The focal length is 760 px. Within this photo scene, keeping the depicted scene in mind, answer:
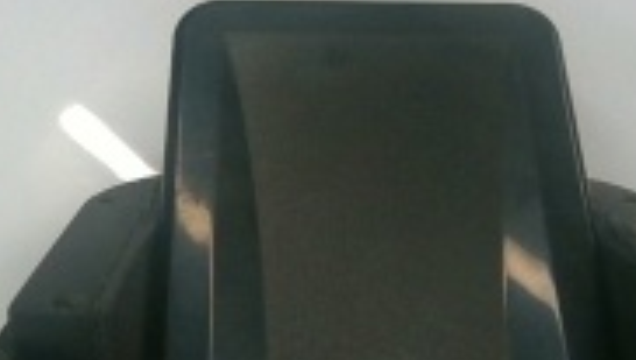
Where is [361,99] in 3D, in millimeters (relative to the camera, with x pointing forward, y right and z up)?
(94, 5, 10)

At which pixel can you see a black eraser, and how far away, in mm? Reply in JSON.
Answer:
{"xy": [375, 333], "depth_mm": 78}

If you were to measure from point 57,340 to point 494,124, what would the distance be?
0.055m

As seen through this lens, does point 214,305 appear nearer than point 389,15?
Yes

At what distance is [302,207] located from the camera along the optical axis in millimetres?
86

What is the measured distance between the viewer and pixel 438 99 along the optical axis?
0.094m

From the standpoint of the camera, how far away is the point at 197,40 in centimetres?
10.0

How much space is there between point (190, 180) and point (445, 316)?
0.108ft

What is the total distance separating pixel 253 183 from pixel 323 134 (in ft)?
0.034

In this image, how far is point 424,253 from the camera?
0.083 metres

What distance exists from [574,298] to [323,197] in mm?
30

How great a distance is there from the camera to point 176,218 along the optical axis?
0.284 feet

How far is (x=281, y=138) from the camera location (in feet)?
0.298

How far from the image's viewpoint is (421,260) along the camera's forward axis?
0.271ft

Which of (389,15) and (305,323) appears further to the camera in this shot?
(389,15)

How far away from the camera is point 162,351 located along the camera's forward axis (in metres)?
0.079

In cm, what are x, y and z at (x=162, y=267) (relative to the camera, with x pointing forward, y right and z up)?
(8.5, -1.8, -1.0)
